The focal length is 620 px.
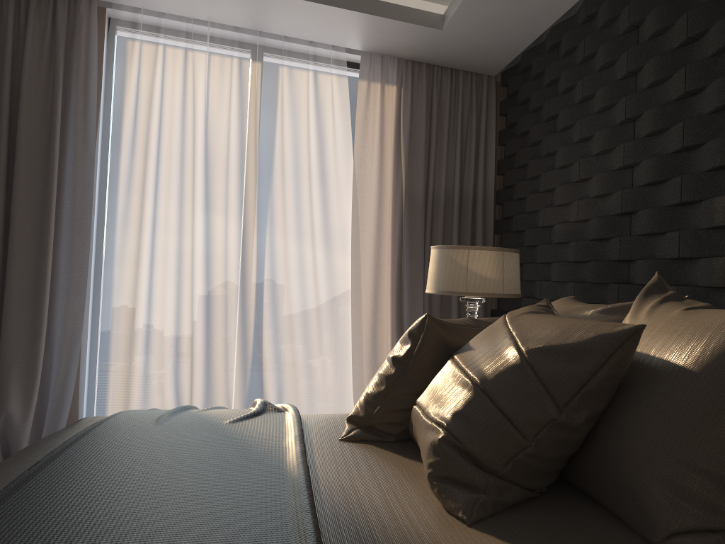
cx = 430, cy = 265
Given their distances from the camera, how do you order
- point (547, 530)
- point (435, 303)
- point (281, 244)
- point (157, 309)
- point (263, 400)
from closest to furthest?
point (547, 530), point (263, 400), point (157, 309), point (281, 244), point (435, 303)

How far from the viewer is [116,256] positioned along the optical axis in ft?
11.2

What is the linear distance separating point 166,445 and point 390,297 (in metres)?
2.52

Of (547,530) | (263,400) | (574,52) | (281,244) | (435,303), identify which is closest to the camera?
(547,530)

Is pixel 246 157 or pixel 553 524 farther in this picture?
pixel 246 157

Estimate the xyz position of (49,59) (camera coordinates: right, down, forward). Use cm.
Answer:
(-200, -108, 327)

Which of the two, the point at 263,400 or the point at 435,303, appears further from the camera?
the point at 435,303

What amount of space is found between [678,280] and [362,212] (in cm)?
216

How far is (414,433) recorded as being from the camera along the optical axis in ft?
5.13

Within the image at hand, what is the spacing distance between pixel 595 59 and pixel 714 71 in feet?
3.04

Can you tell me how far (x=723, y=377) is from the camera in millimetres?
1142

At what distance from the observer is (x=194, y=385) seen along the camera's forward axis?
3624mm

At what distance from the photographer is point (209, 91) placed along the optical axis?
3588 millimetres

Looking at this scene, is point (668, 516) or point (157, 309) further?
point (157, 309)

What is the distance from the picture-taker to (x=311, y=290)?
383 cm

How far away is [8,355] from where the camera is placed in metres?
3.06

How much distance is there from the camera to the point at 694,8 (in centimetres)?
222

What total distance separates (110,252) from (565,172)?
2501 millimetres

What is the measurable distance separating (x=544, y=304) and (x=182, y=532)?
3.58 feet

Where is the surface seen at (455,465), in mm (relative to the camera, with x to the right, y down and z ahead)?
(49, 402, 1252)

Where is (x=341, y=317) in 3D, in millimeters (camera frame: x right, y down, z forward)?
(-564, 327, 3925)

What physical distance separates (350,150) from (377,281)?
85cm

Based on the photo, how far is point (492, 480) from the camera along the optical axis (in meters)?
1.25
